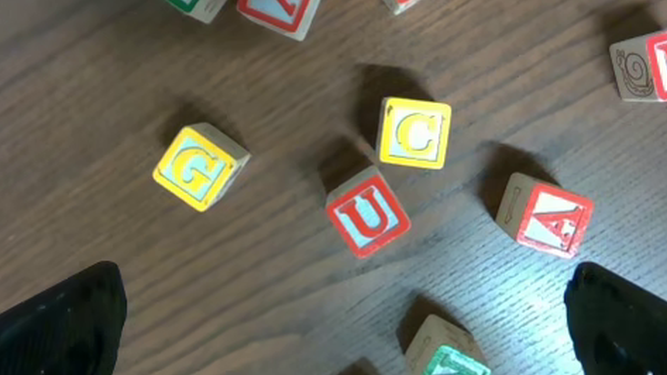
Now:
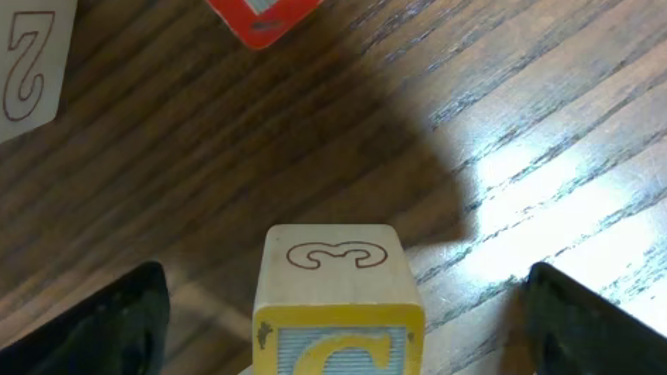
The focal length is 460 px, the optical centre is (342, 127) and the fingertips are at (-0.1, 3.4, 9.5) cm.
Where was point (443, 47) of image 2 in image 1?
[465, 26]
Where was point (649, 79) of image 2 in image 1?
[555, 49]
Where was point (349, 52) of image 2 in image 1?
[426, 24]
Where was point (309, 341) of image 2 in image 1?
[406, 116]
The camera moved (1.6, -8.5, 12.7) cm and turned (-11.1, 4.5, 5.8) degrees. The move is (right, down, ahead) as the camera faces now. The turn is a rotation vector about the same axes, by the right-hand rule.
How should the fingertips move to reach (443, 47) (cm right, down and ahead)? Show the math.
Match in image 1: (465, 26)
Lens distortion: small
With the camera's turn undone = (465, 26) rotated by (11.1, -4.5, -5.8) degrees = (418, -81)
Shift in y = -81 − 47 = -128 px
Pixels from centre = -81 − 127 = -208 px
Depth = (focal length × move down − pixels from centre × move ahead) ÷ shift = (460 × (-8.5) − (-208) × 12.7) ÷ (-128) = (-3910 − (-2641.6)) ÷ (-128) = -1268.4 ÷ (-128) = 9.9 cm
Right of the camera = (x − centre x) × depth ÷ focal length = (443 − 342) × 9.9 ÷ 460 = 2.2 cm
Down from the camera = (y − centre y) × depth ÷ focal length = (47 − 127) × 9.9 ÷ 460 = -1.7 cm
Offset = (right, down, depth) − fingertips = (2.2, -1.7, 9.9) − (-0.1, 3.4, 9.5) = (2.3, -5.1, 0.4) cm
If I closed now, would that point be between the fingertips? no
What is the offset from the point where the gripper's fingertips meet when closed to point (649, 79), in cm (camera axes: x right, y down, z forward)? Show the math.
Match in image 1: (555, 49)
Lens distortion: small
With the camera's turn undone = (555, 49) rotated by (11.1, -4.5, -5.8) degrees = (510, -63)
Shift in y = -63 − 79 = -142 px
Pixels from centre = -63 − 127 = -190 px
Depth = (focal length × move down − pixels from centre × move ahead) ÷ shift = (460 × (-8.5) − (-190) × 12.7) ÷ (-142) = (-3910 − (-2413)) ÷ (-142) = -1497 ÷ (-142) = 10.5 cm
Right of the camera = (x − centre x) × depth ÷ focal length = (649 − 342) × 10.5 ÷ 460 = 7.0 cm
Down from the camera = (y − centre y) × depth ÷ focal length = (79 − 127) × 10.5 ÷ 460 = -1.1 cm
Offset = (right, down, depth) − fingertips = (7.0, -1.1, 10.5) − (-0.1, 3.4, 9.5) = (7.1, -4.5, 1.0) cm
If I closed now, would that point be between the fingertips? no
